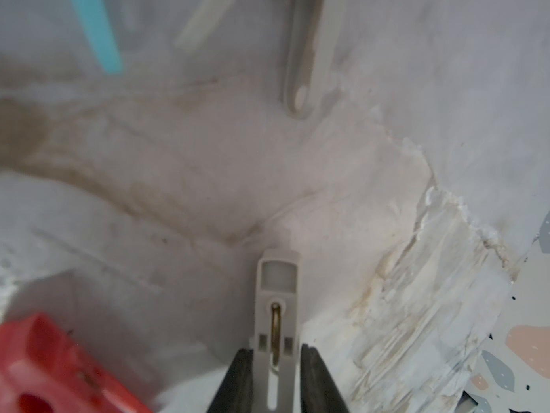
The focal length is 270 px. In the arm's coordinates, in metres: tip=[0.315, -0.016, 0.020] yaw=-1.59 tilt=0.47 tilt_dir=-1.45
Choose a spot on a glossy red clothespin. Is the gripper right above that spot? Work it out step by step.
Glossy red clothespin: pixel (60, 386)
Where the gripper would land: (270, 343)
Offset right in the image ≈ -0.057 m
Offset up in the image ≈ 0.028 m (as if seen from straight overhead; perspective puts the point's pixel below the landing spot)
Image right, in the arm's axes = (cos(yaw), sin(yaw)) = (cos(-1.59), sin(-1.59)) = (-0.019, -1.000)
Image up, in the arm's axes = (-sin(yaw), cos(yaw)) = (1.000, -0.019)
Move = offset right × image right + offset up × image up = -0.057 × (-0.019, -1.000) + 0.028 × (1.000, -0.019) = (0.029, 0.056) m
New position = tip + move = (0.315, -0.016) + (0.029, 0.056) = (0.344, 0.040) m
Distance to move = √(0.029² + 0.056²) = 0.063 m
Lined up (within 0.02 m)? 0.063 ≥ 0.02, so no
